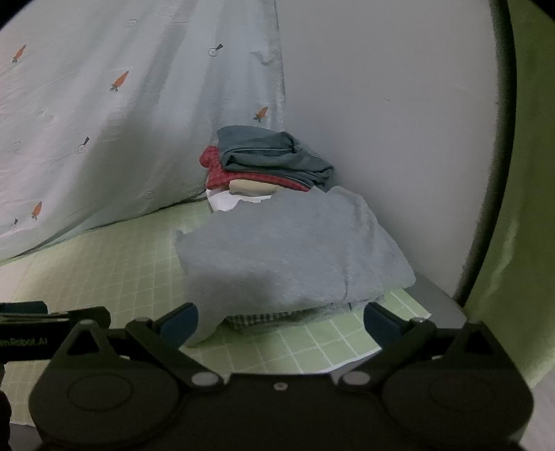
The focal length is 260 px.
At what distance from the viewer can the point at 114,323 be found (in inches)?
14.36

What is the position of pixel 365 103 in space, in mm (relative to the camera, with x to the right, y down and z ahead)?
(159, -257, 427)

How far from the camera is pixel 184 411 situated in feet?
0.139

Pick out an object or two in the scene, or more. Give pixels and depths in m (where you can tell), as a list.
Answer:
- green drape [513, 208]
- checked cloth [256, 317]: 0.346 m
- folded light grey garment [288, 253]: 0.372 m
- green checked sheet [104, 263]: 0.535 m
- pale curtain [104, 121]: 0.566 m
- plain white wall [381, 121]: 0.404 m

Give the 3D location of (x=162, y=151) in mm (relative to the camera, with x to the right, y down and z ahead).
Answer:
(-363, -265, 692)

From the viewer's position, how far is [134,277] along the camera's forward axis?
0.484 m

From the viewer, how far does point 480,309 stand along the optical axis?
0.944 feet

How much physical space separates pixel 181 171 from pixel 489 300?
2.712 feet

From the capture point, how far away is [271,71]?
698 millimetres

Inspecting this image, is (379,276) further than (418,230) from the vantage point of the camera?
No

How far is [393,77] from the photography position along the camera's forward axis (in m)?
0.342

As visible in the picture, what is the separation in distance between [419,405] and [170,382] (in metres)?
0.057

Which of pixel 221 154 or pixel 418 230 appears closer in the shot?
pixel 418 230

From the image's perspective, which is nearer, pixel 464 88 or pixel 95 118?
pixel 464 88

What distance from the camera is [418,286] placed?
1.254 feet

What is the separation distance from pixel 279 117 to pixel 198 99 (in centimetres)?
26.7

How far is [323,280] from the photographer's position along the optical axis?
0.339m

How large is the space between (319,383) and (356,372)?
1.0cm
